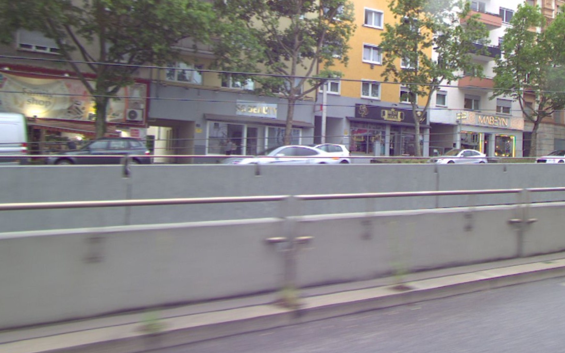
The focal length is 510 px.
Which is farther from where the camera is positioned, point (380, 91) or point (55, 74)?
point (380, 91)

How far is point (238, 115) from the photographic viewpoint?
3452 centimetres

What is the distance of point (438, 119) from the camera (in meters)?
45.0

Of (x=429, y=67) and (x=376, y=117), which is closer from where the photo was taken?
(x=429, y=67)

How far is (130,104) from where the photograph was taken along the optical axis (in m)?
32.1

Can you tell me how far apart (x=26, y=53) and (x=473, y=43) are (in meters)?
29.2

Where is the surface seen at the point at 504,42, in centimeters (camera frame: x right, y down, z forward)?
(1687, -971, 3678)

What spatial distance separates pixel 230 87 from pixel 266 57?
3.32 metres

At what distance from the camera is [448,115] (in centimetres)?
4265

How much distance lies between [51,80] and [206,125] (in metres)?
9.47

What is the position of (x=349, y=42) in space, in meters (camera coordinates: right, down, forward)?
(5.20, -9.98, 38.41)

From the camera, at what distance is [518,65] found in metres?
37.9

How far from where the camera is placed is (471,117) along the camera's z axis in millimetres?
43597

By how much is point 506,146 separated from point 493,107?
12.9 ft

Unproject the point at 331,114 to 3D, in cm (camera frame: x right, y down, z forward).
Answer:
(395, -472, 3971)

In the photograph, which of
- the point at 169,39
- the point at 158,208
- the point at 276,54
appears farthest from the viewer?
the point at 276,54

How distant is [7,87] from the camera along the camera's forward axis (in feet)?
96.8

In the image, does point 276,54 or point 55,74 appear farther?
point 276,54

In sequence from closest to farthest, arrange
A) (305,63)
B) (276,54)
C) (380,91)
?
1. (276,54)
2. (305,63)
3. (380,91)

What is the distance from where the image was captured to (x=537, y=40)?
3709 centimetres

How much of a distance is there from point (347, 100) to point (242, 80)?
38.2ft

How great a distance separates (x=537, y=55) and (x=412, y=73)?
13391mm

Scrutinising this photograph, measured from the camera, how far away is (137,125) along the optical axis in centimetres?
3252
